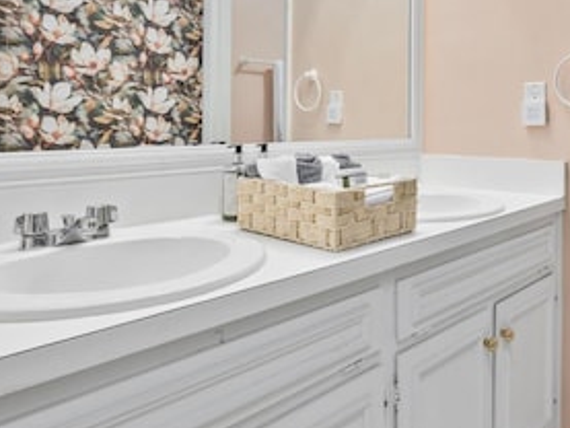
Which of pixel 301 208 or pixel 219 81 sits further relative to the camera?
pixel 219 81

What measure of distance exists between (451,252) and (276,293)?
524mm

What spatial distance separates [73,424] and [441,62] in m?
1.56

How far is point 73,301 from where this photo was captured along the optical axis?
780mm

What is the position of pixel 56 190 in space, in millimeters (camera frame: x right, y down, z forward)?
(-440, -61, 1222)

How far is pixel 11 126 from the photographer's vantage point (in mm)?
1171

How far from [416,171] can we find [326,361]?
1.08m

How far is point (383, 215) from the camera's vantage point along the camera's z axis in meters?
1.11

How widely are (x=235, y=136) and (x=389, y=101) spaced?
64cm

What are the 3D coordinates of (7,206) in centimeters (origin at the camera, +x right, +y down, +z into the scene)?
(-51, -3, 118)

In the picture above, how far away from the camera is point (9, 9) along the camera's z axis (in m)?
1.12

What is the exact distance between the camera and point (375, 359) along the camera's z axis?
1084 mm

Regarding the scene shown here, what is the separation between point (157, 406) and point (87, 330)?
15cm

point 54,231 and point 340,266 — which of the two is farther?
point 54,231

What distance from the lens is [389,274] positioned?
110 centimetres

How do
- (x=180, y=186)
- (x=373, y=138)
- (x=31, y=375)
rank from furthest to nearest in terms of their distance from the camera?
(x=373, y=138) > (x=180, y=186) > (x=31, y=375)

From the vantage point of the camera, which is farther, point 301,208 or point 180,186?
point 180,186

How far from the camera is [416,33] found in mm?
1866

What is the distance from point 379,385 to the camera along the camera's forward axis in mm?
1096

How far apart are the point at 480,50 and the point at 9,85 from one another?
4.39 ft

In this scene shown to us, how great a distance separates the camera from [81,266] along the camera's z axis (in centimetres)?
112

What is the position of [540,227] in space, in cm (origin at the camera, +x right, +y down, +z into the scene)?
(74, 4, 150)

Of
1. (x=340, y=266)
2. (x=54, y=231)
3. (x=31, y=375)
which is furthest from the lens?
(x=54, y=231)
